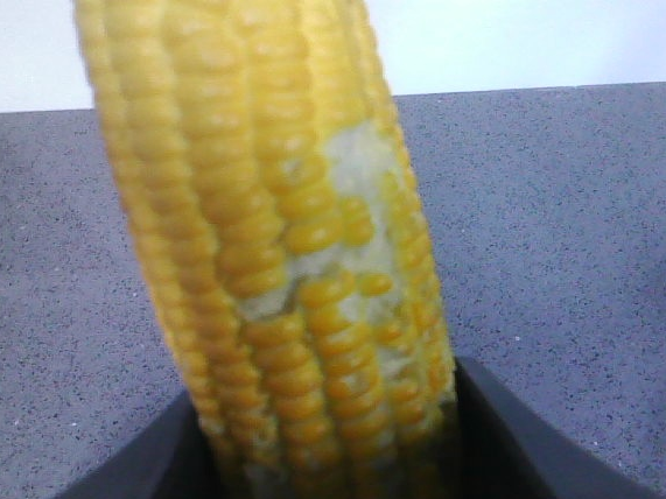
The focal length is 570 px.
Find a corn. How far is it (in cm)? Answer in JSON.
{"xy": [266, 181], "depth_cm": 7.5}
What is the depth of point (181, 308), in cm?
8.2
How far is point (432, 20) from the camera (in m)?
0.493
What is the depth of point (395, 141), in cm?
8.6
